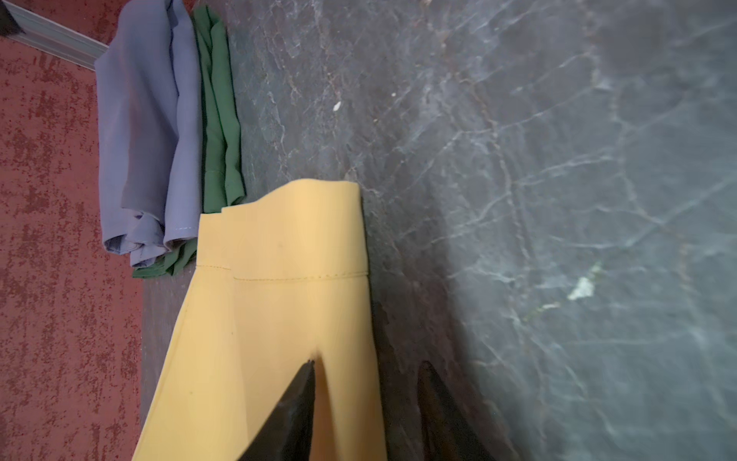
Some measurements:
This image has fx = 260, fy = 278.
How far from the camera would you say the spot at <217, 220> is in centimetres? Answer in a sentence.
It's roughly 19 centimeters from the lens.
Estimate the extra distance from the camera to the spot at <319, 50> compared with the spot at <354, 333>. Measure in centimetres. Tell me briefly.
Around 6 centimeters deeper.
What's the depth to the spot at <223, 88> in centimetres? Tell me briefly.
About 24 centimeters.
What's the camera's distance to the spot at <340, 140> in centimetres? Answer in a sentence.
It's roughly 15 centimeters from the lens.
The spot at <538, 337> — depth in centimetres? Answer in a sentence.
It's roughly 9 centimeters from the lens.
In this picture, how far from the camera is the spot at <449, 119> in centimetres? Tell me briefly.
11 centimeters.
